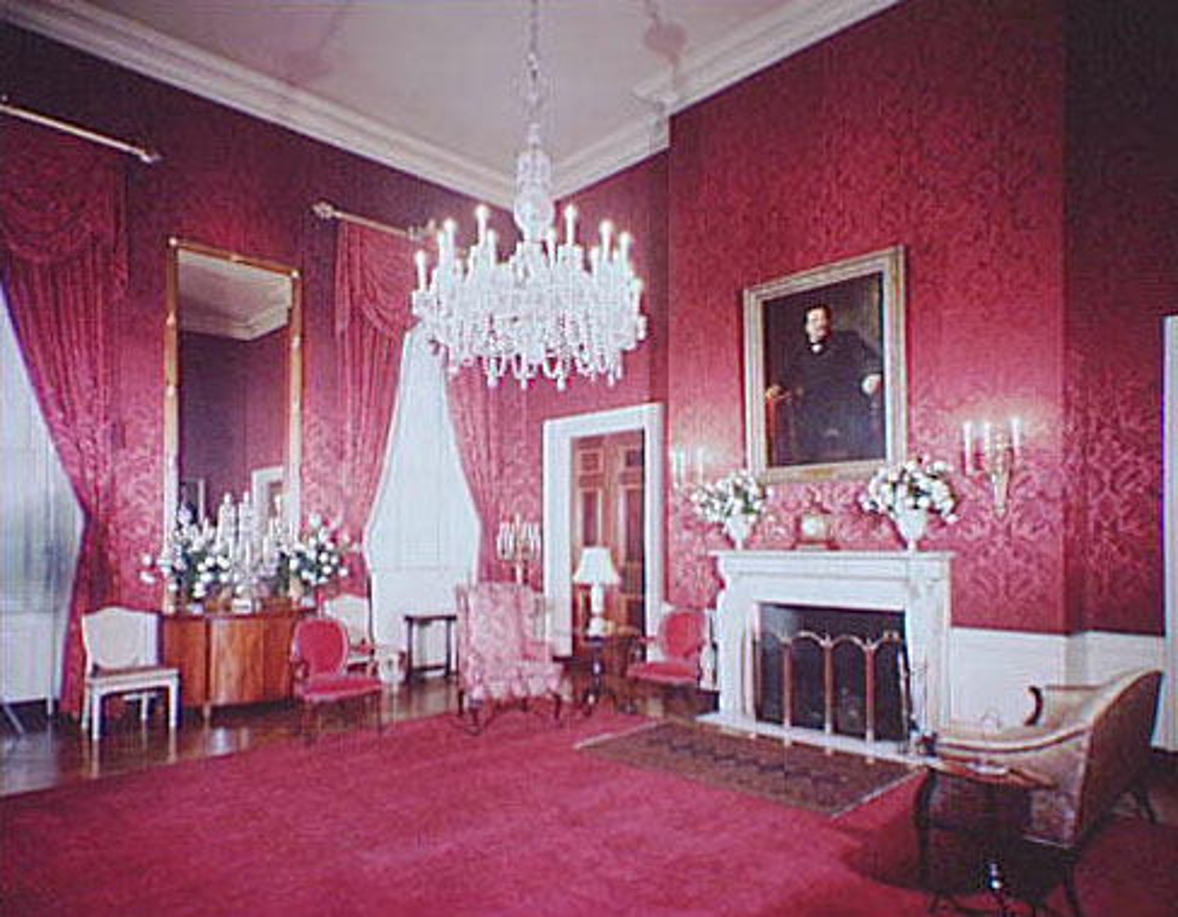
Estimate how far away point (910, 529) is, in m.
5.21
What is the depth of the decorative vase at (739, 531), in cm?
624.2
